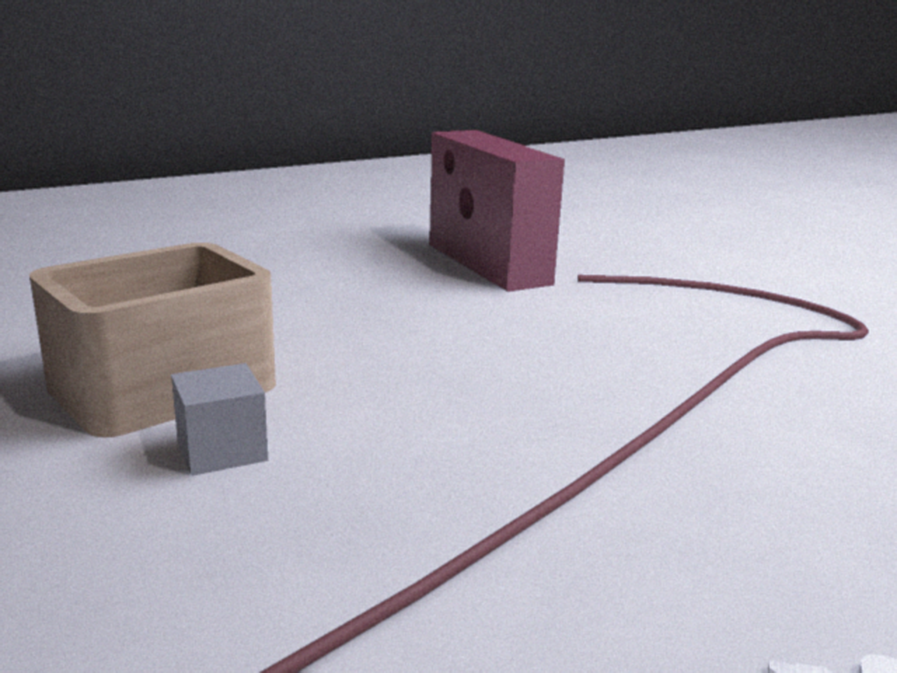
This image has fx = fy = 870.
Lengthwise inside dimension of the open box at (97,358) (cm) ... 6
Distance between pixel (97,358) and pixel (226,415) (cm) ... 5
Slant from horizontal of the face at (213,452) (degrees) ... 90
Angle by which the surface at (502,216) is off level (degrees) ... 90
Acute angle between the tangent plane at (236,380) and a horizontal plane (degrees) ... 0
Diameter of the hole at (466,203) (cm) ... 2
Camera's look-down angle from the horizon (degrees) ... 22
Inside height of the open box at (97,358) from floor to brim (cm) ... 4
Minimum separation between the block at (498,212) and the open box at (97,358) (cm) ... 15
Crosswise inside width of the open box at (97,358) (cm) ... 5
